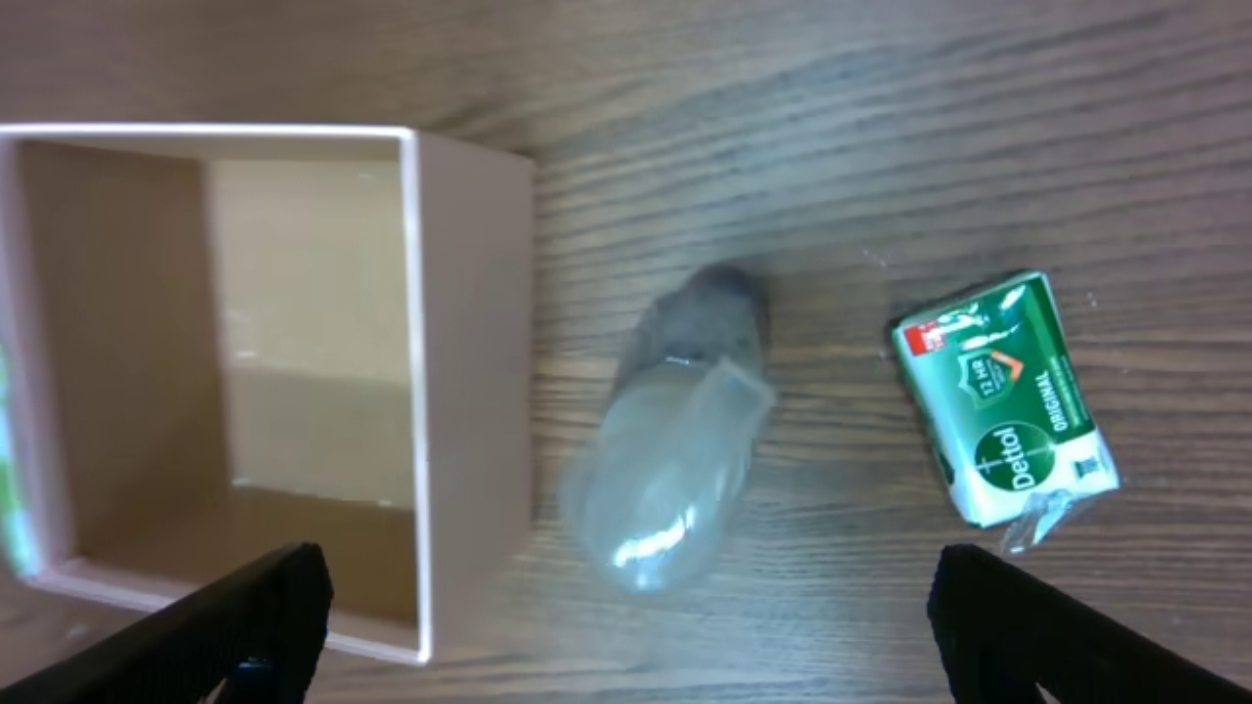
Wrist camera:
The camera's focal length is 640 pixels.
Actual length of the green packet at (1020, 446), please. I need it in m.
0.085 m

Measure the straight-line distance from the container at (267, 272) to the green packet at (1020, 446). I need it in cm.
36.0 cm

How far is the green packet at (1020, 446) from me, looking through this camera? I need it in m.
0.237 m

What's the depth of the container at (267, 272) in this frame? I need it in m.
0.335 m

